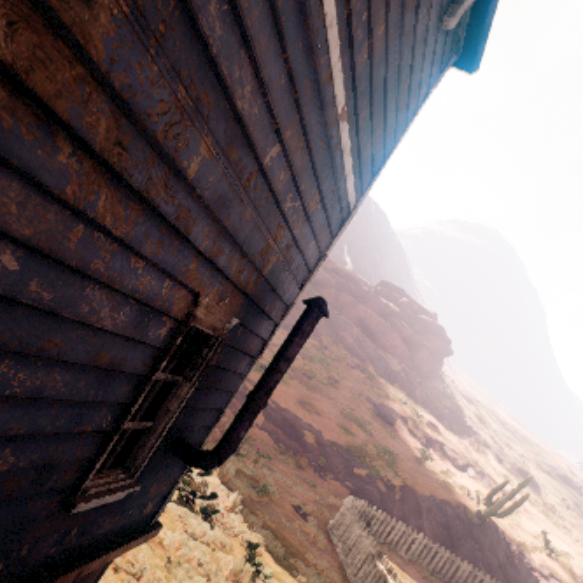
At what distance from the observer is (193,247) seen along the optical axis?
10.6 feet

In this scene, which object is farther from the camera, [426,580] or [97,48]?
[426,580]

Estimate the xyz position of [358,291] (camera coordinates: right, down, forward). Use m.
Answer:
(5.41, 0.14, 48.77)

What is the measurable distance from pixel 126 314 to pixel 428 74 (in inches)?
170

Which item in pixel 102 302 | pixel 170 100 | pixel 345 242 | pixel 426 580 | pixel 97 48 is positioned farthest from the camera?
pixel 345 242

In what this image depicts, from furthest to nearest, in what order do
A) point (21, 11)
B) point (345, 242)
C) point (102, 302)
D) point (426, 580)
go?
point (345, 242)
point (426, 580)
point (102, 302)
point (21, 11)

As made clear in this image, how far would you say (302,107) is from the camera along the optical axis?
3.54 m

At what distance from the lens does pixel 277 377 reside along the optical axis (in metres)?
4.88

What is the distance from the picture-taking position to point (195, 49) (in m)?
2.32

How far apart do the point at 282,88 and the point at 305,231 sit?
198cm

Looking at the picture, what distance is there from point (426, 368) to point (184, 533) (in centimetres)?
4360

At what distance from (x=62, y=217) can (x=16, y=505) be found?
6.00 ft

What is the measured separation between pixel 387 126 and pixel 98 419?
12.7ft

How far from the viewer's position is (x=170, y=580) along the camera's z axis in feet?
23.6

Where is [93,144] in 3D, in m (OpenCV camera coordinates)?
(-0.73, -0.54, 2.02)

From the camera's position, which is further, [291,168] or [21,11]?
[291,168]

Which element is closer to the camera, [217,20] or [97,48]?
[97,48]

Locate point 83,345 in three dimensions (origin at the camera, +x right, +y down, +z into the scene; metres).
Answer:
(-1.05, 0.27, 2.69)

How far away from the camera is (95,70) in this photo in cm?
188

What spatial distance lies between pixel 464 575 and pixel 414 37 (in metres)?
18.8

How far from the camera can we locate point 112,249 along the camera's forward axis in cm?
251

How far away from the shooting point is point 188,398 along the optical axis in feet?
15.1

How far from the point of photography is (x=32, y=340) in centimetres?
229
